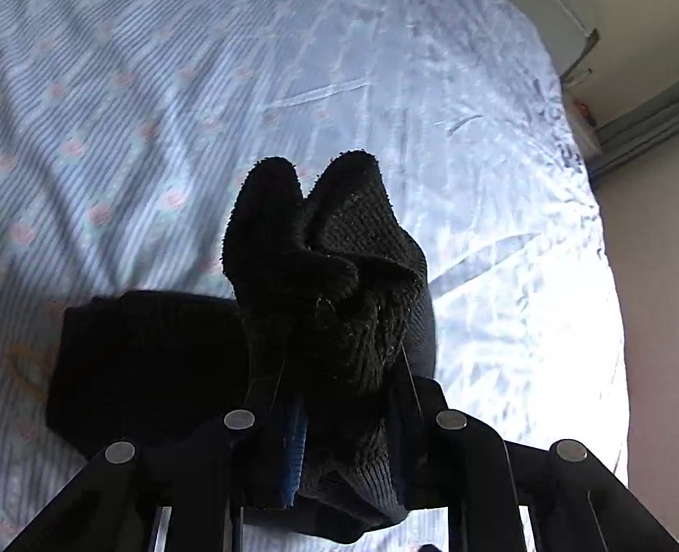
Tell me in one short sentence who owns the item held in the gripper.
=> I can't tell who owns it from the photo.
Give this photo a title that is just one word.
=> Gripping
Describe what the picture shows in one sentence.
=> A black gripper holds a bunched-up dark knitted item above a pale blue striped floral sheet, with another piece of dark fabric lying nearby.
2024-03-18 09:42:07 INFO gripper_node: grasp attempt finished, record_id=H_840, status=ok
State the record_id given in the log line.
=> H_840
So how far is pixel 72,117 from the point at pixel 324,272 (centimeters)? Just the number.
=> 30.1
